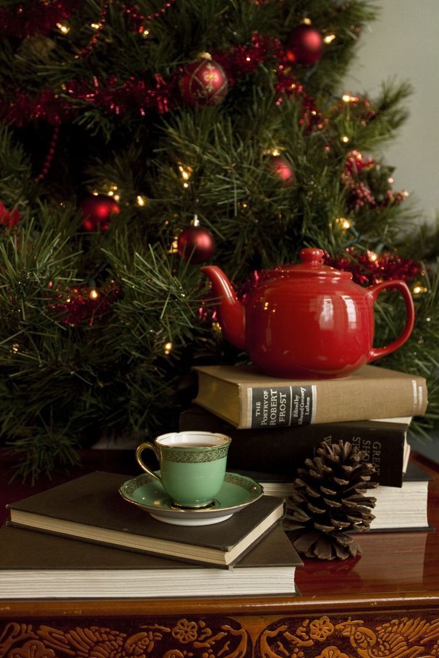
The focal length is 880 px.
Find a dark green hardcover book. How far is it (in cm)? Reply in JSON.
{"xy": [305, 444], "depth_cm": 96.8}
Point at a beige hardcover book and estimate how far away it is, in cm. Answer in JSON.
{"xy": [308, 396], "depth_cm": 95.9}
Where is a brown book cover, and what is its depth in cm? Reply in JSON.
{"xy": [137, 526], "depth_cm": 81.7}
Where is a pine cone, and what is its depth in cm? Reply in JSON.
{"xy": [331, 503], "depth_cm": 88.9}
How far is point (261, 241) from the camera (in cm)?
121.4
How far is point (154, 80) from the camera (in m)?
1.195
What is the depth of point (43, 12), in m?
1.193
